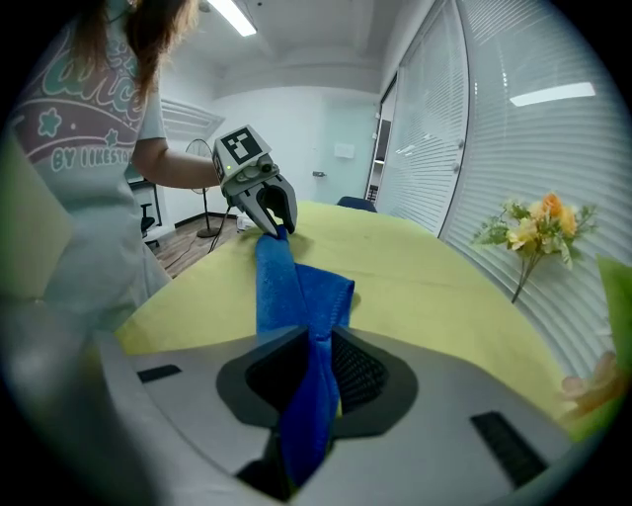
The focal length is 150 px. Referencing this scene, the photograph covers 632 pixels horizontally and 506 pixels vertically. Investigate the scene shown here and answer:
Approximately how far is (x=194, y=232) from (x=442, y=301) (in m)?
2.91

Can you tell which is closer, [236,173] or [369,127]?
[236,173]

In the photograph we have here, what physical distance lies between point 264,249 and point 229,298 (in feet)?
0.28

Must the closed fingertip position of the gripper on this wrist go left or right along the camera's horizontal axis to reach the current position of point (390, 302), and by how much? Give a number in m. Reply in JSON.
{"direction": "right", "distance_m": 0.091}

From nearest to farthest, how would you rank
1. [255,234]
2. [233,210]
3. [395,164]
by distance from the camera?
[255,234] → [395,164] → [233,210]

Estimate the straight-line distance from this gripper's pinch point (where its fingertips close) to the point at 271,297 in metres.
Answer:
0.05

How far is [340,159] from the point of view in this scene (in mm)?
2056

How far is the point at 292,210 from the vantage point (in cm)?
26.7

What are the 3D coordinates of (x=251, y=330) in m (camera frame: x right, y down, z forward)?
(-0.060, 0.068, 0.115)

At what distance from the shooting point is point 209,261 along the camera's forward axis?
0.19m

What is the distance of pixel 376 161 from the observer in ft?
6.62

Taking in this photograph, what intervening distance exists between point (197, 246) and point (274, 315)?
7.308ft

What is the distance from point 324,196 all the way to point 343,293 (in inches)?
94.09

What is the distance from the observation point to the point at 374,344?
0.245 feet

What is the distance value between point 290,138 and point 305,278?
2.63 m

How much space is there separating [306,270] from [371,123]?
2.63 m

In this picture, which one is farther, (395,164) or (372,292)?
(395,164)

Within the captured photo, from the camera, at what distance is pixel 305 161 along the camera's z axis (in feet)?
6.99

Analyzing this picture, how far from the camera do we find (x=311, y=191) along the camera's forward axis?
2323 millimetres

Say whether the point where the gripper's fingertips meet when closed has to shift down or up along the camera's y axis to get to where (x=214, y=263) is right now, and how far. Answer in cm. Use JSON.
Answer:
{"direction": "up", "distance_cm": 3.9}

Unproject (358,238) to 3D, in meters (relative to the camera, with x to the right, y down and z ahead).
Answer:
(0.091, -0.034, 0.344)

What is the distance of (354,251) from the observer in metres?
0.28

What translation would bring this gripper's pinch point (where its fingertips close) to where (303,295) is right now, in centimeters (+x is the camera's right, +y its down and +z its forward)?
(-0.9, -1.2, 3.8)

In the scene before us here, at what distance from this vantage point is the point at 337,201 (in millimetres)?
2342

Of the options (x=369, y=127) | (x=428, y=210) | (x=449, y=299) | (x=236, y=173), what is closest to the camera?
(x=449, y=299)

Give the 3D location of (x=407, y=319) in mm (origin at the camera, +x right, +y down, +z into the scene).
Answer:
(95, 72, 142)

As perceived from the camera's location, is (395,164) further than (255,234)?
Yes
